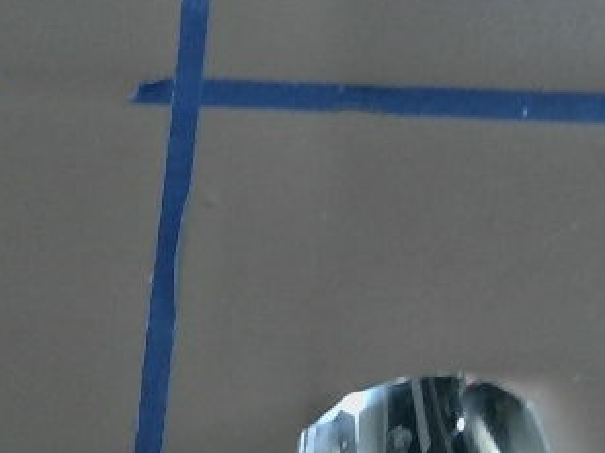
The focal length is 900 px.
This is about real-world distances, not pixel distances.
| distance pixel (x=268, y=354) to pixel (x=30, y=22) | 0.145 m. |
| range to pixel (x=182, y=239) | 0.311 m. |
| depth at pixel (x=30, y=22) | 0.337 m. |
